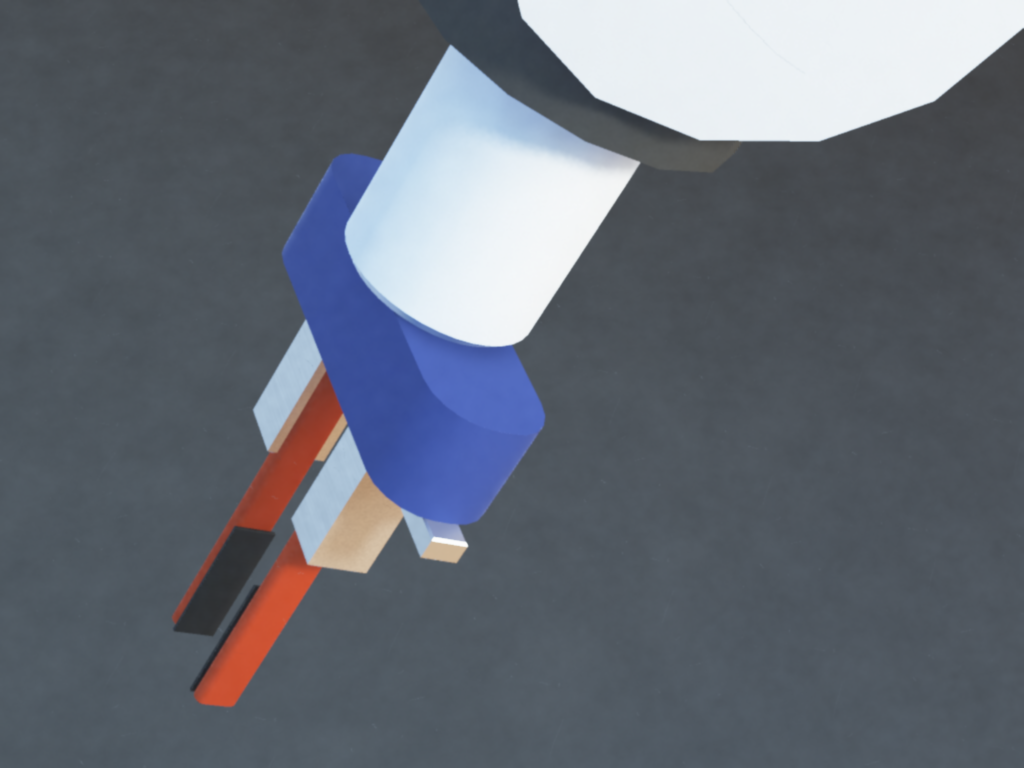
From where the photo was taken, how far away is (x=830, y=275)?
2.134m

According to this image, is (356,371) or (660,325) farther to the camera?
(660,325)

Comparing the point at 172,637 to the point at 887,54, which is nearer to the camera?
the point at 887,54

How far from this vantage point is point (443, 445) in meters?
0.424

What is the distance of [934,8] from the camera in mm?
369

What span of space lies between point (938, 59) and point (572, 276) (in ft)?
5.744

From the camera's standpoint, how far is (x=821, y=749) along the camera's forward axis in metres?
1.721

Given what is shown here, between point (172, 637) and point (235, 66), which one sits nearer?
point (172, 637)

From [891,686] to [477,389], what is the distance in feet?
4.594

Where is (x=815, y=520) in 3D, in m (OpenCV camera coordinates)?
(0.278, 0.125, 1.899)

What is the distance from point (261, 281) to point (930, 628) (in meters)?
0.762

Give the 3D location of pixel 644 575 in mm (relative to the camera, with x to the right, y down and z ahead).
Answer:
(118, 171, 1850)

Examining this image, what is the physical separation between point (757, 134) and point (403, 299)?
0.087 m

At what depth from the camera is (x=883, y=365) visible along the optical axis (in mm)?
2042

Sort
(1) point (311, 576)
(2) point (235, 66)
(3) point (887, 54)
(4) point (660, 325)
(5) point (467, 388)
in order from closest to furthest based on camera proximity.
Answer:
(3) point (887, 54) < (5) point (467, 388) < (1) point (311, 576) < (4) point (660, 325) < (2) point (235, 66)

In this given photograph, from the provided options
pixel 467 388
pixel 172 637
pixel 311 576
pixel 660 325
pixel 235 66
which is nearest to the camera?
pixel 467 388

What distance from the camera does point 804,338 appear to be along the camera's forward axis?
2.067m

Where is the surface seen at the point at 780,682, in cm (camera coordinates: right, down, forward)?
(22.9, 25.5, 176.9)

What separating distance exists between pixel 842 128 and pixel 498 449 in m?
0.097

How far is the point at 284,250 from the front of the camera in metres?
0.487

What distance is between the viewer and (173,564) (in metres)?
1.852

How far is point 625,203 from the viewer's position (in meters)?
2.210

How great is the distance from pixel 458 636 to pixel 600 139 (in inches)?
56.32
